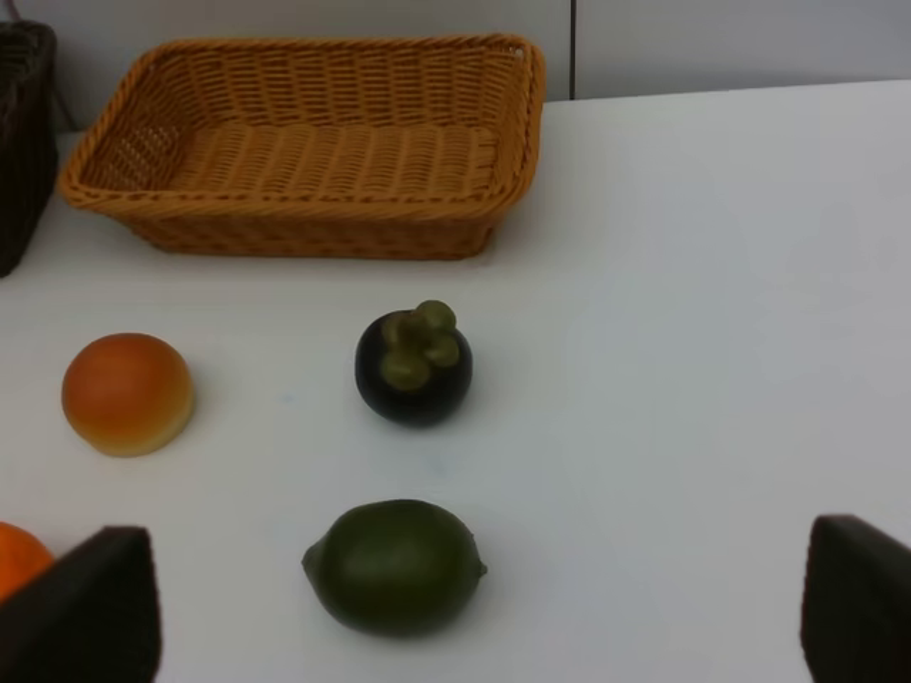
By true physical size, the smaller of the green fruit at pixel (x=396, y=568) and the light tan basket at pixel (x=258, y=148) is the green fruit.
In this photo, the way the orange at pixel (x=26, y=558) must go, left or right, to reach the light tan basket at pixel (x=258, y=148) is right.
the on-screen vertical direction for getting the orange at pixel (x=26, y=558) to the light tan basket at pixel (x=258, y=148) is up
